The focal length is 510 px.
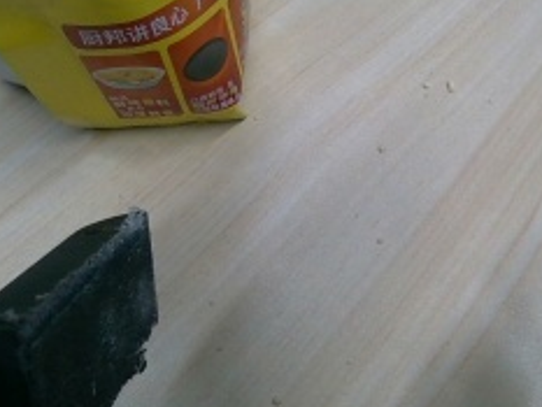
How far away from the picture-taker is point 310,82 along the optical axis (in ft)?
0.516

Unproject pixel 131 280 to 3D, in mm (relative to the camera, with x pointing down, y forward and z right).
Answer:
(12, 84, -22)

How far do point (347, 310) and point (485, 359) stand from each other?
0.034 metres

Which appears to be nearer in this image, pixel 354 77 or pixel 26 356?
pixel 26 356

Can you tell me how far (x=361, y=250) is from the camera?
0.128 m

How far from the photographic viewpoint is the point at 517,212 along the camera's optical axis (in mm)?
131

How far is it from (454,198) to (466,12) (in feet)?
0.255

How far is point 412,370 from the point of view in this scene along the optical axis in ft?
0.370

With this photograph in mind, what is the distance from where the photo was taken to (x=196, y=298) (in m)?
0.125

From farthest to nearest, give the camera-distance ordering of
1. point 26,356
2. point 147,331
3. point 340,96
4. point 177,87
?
point 340,96
point 177,87
point 147,331
point 26,356

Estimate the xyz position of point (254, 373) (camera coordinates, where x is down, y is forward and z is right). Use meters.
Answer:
(0.038, 0.115, -0.003)

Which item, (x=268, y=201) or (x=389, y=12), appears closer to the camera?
(x=268, y=201)

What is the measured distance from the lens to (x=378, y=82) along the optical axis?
0.512 ft

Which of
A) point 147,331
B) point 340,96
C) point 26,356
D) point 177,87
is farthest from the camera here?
point 340,96

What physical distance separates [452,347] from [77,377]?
8.2 centimetres

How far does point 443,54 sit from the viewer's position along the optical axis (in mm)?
161

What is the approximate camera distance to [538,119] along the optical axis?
0.480 ft

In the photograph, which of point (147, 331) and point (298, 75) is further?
point (298, 75)

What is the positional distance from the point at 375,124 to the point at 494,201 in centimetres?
4.1

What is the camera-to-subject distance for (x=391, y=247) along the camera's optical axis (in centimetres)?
12.8

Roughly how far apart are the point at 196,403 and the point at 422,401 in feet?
0.164

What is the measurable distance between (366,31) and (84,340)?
136mm

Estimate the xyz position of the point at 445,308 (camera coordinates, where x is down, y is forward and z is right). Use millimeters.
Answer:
(26, 119, 43)
